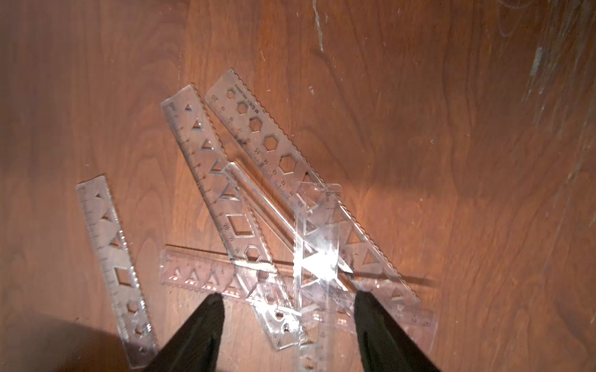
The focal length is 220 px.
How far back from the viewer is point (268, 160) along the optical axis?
0.17 m

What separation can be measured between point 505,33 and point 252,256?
0.745 feet

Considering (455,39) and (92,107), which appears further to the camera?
(92,107)

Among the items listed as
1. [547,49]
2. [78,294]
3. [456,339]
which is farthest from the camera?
[78,294]

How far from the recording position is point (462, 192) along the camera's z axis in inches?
6.21

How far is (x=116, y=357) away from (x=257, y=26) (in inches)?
11.37

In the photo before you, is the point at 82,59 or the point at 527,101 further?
the point at 82,59

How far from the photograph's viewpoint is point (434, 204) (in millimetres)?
160

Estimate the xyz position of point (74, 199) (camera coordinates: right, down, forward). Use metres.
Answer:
(-0.193, 0.011, 0.184)

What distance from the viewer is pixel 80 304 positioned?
19.4 centimetres

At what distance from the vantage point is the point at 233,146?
0.17 metres

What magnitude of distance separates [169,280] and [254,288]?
0.241 ft

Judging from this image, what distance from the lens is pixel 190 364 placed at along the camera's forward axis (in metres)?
0.06

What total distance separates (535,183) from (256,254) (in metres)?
0.20

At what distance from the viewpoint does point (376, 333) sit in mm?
84

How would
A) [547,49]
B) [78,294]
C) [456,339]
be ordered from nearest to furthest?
1. [547,49]
2. [456,339]
3. [78,294]

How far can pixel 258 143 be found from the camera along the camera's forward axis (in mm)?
166

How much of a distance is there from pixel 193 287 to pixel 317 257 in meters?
0.11

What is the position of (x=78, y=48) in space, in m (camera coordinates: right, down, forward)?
(-0.178, -0.104, 0.172)

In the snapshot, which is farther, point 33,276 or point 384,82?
point 33,276

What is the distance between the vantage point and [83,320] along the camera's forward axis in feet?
0.64

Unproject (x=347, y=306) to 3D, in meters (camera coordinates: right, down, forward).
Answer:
(0.038, 0.087, 0.172)

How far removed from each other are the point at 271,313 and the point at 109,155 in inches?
7.12
